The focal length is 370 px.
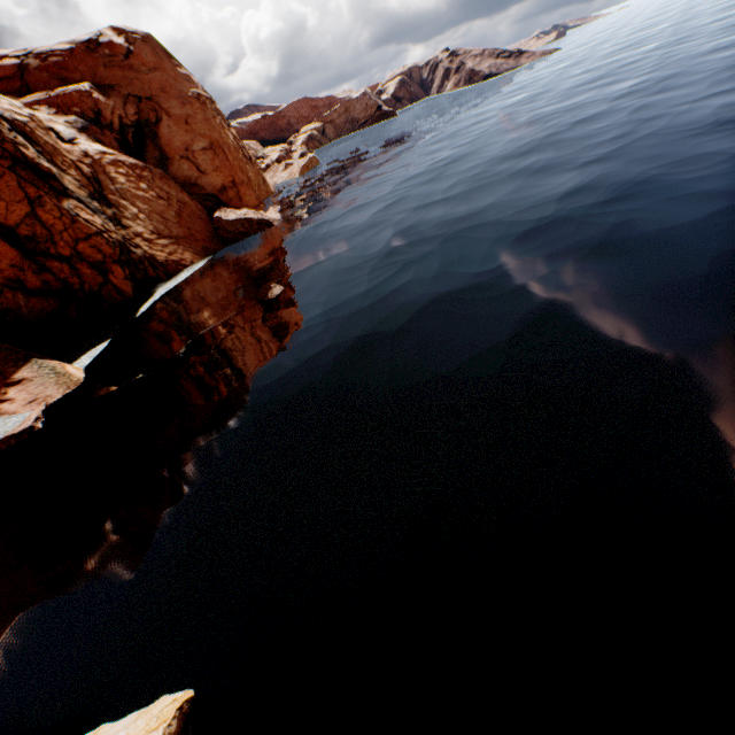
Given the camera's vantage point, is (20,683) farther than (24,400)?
No

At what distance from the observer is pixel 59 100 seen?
3162 cm

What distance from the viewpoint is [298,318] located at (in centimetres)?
1706

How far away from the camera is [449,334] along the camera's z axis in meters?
12.4

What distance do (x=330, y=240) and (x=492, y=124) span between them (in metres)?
30.4

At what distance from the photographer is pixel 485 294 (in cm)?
1364

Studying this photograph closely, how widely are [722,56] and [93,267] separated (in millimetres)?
55130

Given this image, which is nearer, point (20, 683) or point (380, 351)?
point (20, 683)

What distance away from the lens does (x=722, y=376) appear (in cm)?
802

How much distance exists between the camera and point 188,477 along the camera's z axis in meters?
10.8

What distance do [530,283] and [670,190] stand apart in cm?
872

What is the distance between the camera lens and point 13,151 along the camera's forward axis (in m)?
22.9

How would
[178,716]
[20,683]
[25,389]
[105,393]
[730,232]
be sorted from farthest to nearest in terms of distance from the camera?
[25,389], [105,393], [730,232], [20,683], [178,716]

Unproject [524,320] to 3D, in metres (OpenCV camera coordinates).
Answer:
(4.98, -1.48, 11.67)

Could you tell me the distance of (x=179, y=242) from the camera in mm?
32156

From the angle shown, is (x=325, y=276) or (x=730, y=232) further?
(x=325, y=276)

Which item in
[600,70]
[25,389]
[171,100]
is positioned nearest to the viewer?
[25,389]

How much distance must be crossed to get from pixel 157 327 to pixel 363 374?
1630 centimetres

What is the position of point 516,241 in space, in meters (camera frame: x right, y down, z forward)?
(6.62, -5.60, 16.36)

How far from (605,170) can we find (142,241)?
32.5m

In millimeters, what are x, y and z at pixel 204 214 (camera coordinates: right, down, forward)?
(-15629, -14745, 35344)

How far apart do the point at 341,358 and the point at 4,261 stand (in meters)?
23.6

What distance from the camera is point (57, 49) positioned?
33562 millimetres
